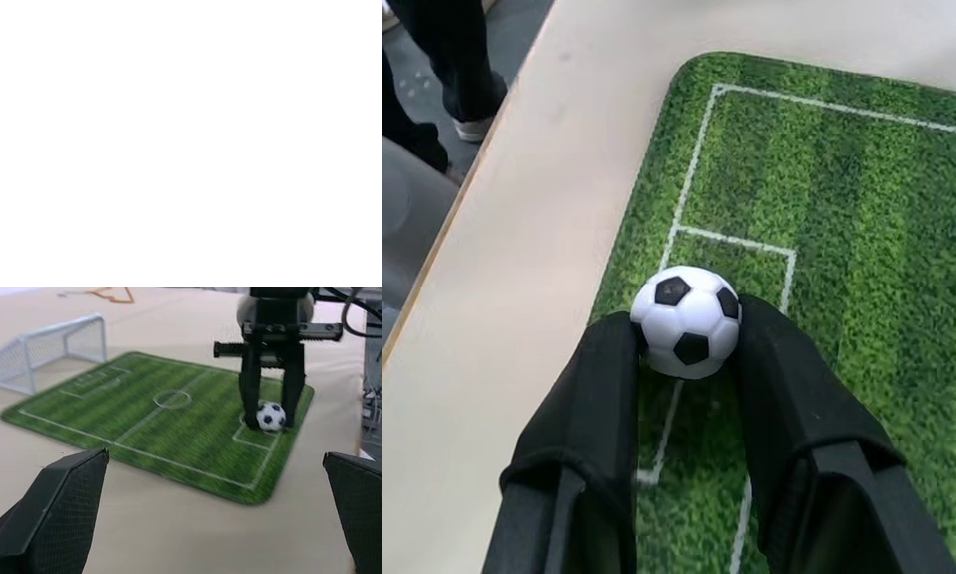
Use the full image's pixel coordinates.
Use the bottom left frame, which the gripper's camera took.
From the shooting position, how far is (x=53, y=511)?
6.4 centimetres

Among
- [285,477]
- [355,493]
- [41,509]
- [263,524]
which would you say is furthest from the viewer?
[285,477]

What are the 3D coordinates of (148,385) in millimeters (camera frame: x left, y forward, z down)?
(44, 330, -46)

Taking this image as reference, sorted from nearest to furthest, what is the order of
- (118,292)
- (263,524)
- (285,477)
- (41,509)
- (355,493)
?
1. (41,509)
2. (355,493)
3. (263,524)
4. (285,477)
5. (118,292)

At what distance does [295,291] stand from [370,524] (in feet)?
0.621

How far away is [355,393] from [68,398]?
0.920 ft

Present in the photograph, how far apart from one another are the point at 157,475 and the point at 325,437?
13.3 cm

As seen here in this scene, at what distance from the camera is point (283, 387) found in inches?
9.94

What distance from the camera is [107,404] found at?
11.46 inches

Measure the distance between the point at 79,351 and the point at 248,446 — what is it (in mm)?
283

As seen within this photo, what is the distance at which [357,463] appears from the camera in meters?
0.085

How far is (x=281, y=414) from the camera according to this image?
250 millimetres

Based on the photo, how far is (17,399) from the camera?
0.304 m

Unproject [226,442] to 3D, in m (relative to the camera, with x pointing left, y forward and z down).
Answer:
(-0.026, 0.238, 0.009)

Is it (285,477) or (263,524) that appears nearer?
(263,524)

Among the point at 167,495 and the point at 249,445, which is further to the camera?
the point at 249,445

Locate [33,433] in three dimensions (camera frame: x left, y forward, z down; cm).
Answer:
(12.5, 25.4, 0.2)

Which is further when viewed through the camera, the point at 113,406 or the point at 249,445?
the point at 113,406

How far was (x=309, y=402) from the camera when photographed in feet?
0.985

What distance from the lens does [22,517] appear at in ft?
0.203

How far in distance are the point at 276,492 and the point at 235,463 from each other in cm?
3.6

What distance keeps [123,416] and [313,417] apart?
163mm

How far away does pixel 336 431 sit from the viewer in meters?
0.255
